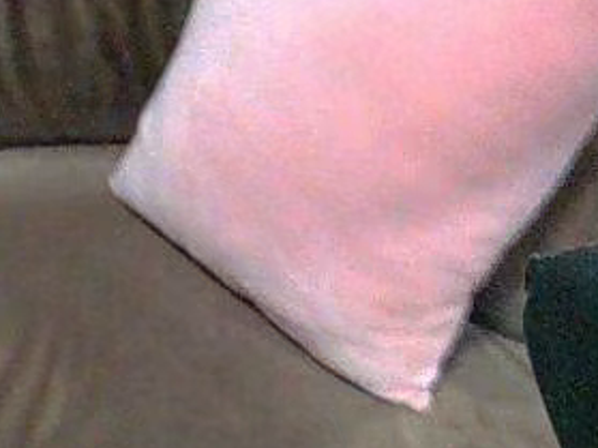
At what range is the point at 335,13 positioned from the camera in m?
0.460

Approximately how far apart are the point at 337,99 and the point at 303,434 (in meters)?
0.199

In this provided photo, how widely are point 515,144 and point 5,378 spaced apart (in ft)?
1.053

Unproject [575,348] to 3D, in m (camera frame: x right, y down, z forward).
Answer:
(0.028, 0.013, 0.097)

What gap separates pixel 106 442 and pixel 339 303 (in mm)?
158

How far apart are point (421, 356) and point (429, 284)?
5.7cm

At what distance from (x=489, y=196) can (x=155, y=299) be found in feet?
0.746

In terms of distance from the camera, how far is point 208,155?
52.6 cm

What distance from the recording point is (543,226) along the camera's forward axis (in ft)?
1.841

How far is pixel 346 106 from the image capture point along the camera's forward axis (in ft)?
1.552

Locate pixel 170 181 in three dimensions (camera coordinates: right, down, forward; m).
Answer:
(-0.083, -0.028, 0.557)

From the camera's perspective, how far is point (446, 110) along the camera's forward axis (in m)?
0.455

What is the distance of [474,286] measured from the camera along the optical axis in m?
0.526

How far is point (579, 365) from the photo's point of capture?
0.314 ft

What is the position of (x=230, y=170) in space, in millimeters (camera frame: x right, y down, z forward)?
(-42, -32, 520)

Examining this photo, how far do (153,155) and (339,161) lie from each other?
140mm

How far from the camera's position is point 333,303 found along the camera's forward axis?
522 millimetres

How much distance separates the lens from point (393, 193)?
48.4 cm
